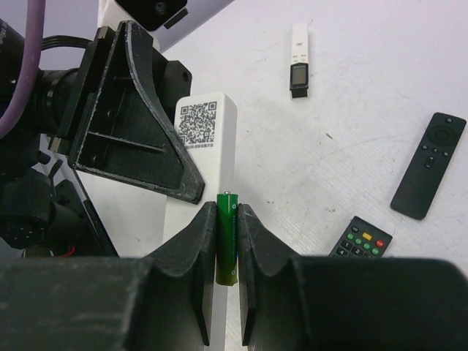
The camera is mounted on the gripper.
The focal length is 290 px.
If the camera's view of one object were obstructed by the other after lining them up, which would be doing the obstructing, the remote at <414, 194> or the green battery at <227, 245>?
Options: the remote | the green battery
the green battery
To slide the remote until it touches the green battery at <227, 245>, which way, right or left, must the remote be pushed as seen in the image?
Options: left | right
left
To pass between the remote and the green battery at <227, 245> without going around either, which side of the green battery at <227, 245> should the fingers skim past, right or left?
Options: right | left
right
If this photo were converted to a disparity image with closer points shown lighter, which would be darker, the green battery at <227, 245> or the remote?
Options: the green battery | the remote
the remote
